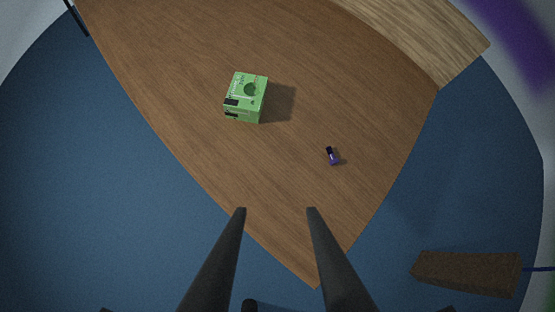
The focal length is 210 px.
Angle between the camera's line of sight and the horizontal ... 71 degrees
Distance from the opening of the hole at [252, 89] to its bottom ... 1.6 cm
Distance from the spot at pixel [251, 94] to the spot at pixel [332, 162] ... 19.9 cm
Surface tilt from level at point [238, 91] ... 0 degrees
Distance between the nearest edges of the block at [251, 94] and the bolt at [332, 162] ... 13.7 cm
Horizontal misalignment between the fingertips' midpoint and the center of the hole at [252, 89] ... 22.4 cm
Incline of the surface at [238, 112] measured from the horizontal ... 89 degrees
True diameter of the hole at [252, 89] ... 3.3 cm
